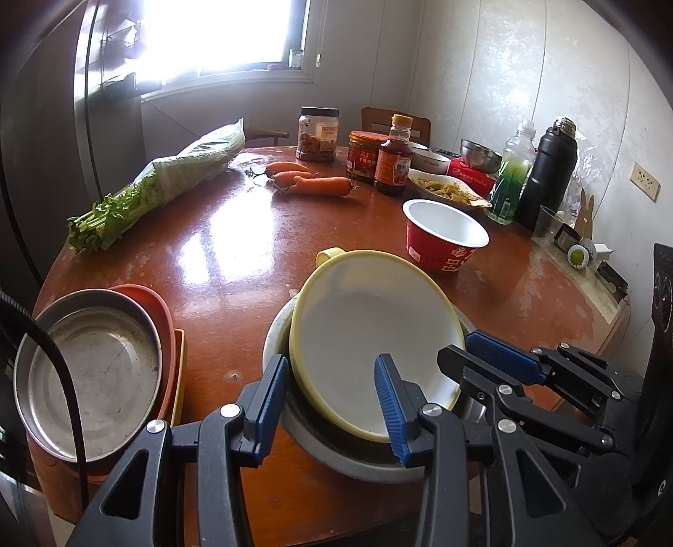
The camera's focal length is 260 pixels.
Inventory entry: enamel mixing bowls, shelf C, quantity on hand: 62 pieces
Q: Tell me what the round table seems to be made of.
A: The table seems to be made of polished wood.
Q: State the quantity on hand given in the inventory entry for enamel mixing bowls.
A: The quantity on hand is 62 pieces.
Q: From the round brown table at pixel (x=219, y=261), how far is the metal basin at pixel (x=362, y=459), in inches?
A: Straight line: 9 inches.
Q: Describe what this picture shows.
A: Black gripper arms with blue-padded fingers reach over a glossy round table holding bowls, basins, carrots, leafy greens, jars and bottles near a bright window.
